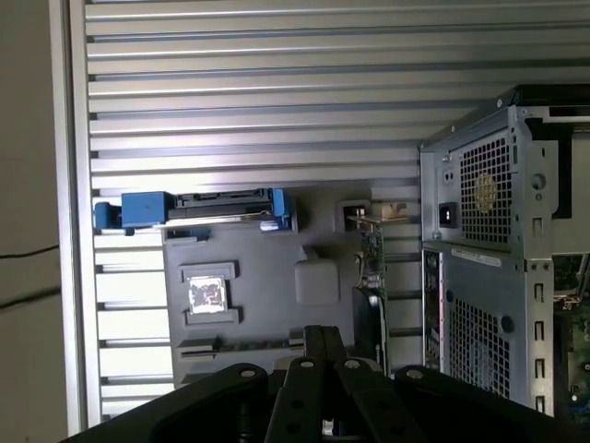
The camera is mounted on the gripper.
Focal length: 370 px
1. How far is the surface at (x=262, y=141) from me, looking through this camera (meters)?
0.376 meters
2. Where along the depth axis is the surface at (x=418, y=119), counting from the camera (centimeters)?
37.5 centimeters
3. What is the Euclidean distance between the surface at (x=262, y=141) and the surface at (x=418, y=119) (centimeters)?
16.3 centimeters
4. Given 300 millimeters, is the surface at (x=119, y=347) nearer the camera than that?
no
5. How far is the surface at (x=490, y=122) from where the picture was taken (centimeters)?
24.9 centimeters
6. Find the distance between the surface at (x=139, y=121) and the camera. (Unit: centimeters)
37.5 centimeters
